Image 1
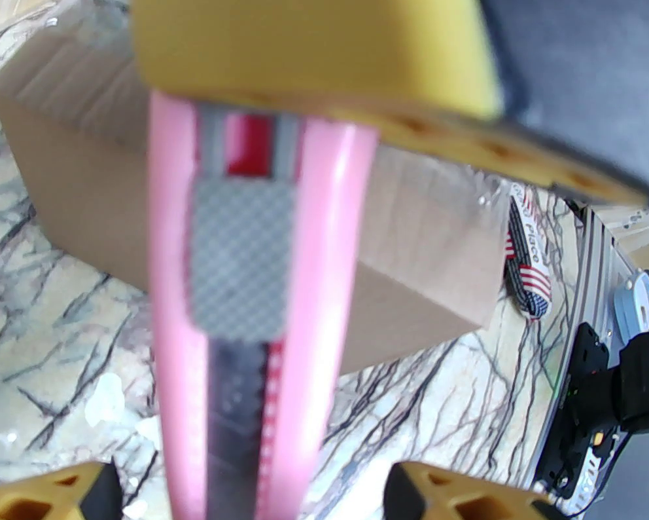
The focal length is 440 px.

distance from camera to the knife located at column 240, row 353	5.8cm.
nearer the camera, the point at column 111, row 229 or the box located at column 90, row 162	The box located at column 90, row 162.
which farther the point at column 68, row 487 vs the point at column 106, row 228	The point at column 106, row 228.
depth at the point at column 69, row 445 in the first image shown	21.9cm.
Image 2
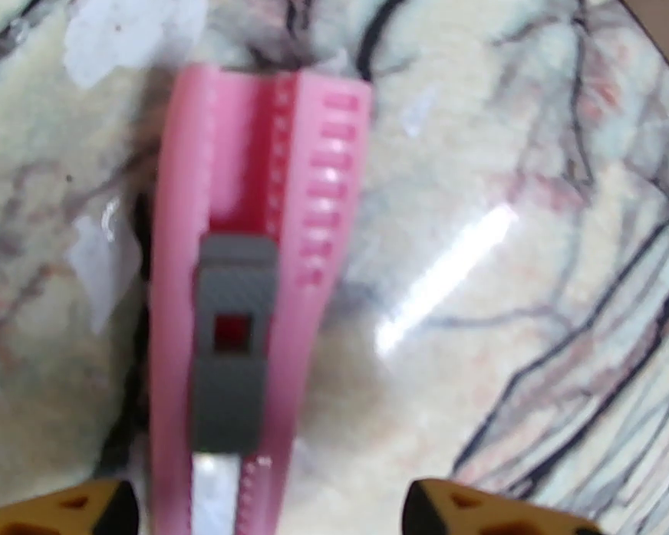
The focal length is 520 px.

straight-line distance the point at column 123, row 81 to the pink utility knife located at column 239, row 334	5.0cm.
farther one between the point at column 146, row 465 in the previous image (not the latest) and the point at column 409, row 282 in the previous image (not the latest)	The point at column 146, row 465 in the previous image (not the latest).
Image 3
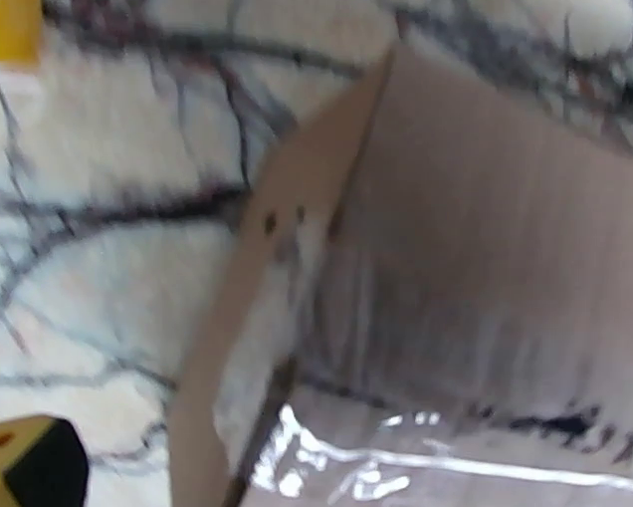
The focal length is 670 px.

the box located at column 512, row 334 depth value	13.0cm.
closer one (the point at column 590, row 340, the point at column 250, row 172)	The point at column 590, row 340.
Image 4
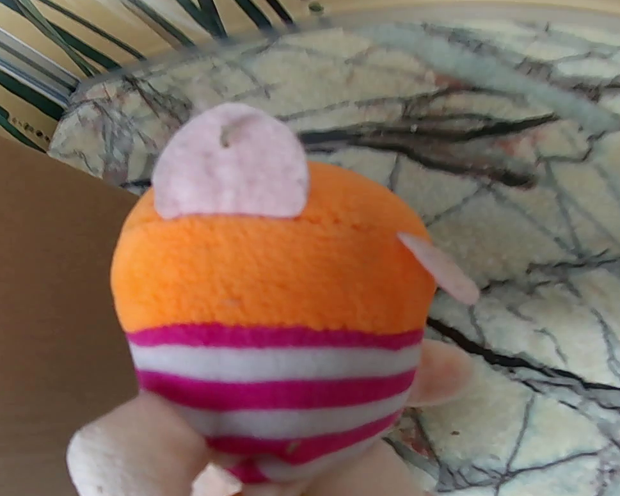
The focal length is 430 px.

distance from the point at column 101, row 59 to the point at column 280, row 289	51.7cm.
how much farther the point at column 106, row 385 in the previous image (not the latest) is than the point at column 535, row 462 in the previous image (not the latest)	14.2cm.
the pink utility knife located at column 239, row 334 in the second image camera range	8.6cm.
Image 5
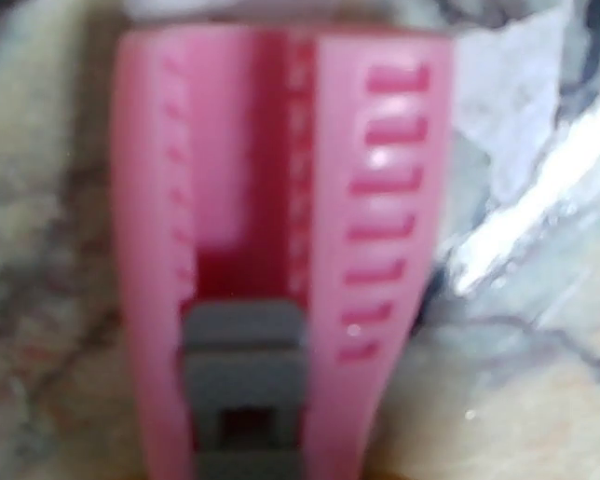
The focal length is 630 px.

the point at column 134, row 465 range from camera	9.0cm.
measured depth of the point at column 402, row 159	6.2cm.
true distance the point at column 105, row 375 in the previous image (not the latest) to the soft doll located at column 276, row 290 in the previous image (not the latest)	14.5cm.
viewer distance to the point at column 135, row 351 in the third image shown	27.7cm.
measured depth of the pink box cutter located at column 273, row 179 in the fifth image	6.5cm.
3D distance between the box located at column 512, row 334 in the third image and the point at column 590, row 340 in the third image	2.0cm.
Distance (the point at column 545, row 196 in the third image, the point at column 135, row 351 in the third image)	19.8cm.
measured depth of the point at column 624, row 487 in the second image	16.1cm.
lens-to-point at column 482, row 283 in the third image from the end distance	12.9cm.
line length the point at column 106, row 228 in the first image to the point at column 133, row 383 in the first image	10.7cm.
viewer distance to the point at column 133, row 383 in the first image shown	25.2cm.
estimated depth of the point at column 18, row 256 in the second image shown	8.3cm.
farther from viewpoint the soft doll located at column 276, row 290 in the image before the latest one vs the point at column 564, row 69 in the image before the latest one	The point at column 564, row 69 in the image before the latest one.
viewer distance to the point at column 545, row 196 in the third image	13.3cm.
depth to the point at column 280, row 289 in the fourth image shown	7.4cm.
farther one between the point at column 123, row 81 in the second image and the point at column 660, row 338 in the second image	The point at column 660, row 338 in the second image.
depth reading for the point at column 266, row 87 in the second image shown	8.1cm.
